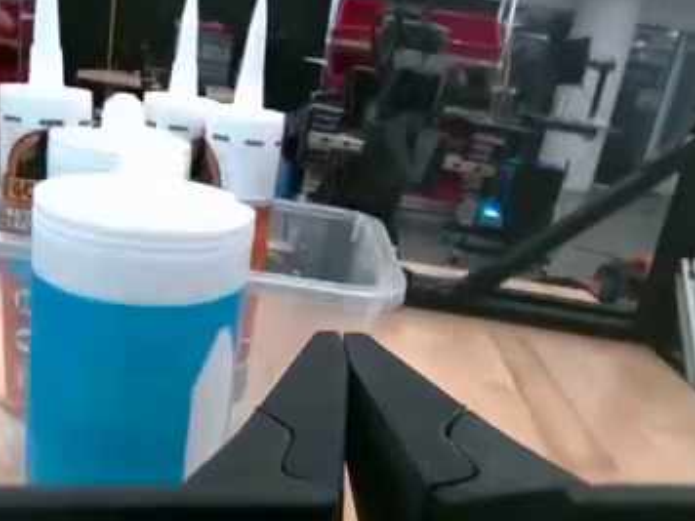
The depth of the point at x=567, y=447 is 20 inches.
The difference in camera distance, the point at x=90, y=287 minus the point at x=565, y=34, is -168 inches.
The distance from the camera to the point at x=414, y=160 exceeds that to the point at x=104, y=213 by 17 inches.
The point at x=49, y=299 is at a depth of 5 inches.
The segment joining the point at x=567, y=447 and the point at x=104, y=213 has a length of 19 inches.
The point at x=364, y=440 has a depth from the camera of 3 inches.
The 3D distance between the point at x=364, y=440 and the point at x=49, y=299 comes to 3 inches.
